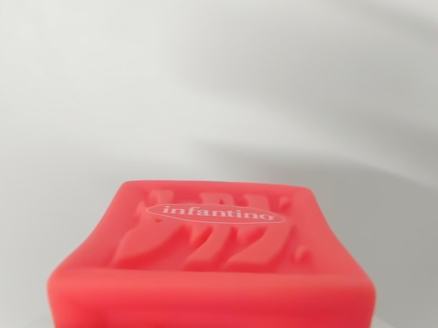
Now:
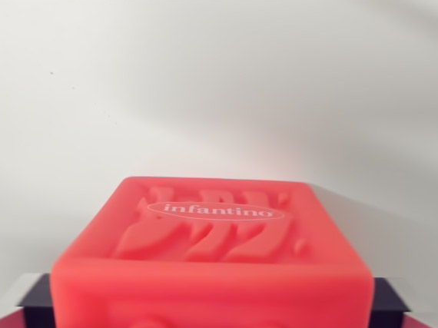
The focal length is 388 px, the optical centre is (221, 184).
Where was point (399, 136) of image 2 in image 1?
[330, 132]
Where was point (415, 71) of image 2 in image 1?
[335, 92]
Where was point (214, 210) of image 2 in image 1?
moved
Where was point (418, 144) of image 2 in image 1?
[342, 136]
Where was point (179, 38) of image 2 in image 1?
[192, 82]
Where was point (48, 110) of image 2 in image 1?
[116, 129]
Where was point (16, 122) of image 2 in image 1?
[97, 137]
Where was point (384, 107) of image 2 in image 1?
[319, 115]
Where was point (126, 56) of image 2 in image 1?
[161, 94]
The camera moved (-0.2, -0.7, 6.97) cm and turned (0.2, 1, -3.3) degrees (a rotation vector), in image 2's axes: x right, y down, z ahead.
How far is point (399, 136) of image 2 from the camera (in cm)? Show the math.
In image 1: (330, 132)
Lens distortion: small
With the camera's turn undone = (330, 132) rotated by (-0.2, -1, 3.3) degrees = (325, 140)
Disparity in x = 325 - 399 = -74 px
Pixels from centre = 325 - 221 = 104 px
Depth = (focal length × move right - pixels from centre × move ahead) / disparity = (388 × (-0.2) - 104 × 6.97) / (-74) = (-77.6 - 724.88) / (-74) = -802.48 / (-74) = 10.8 cm
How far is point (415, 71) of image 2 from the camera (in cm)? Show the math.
In image 1: (335, 92)
Lens distortion: small
With the camera's turn undone = (335, 92) rotated by (-0.2, -1, 3.3) degrees = (333, 100)
Disparity in x = 333 - 415 = -82 px
Pixels from centre = 333 - 221 = 112 px
Depth = (focal length × move right - pixels from centre × move ahead) / disparity = (388 × (-0.2) - 112 × 6.97) / (-82) = (-77.6 - 780.64) / (-82) = -858.24 / (-82) = 10.5 cm
